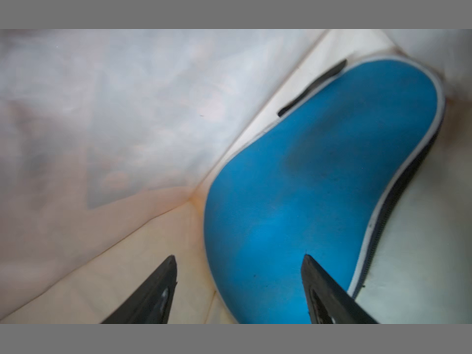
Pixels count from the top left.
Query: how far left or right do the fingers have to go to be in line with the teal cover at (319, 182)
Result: 94 millimetres right.
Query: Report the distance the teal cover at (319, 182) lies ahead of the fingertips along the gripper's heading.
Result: 102 millimetres.
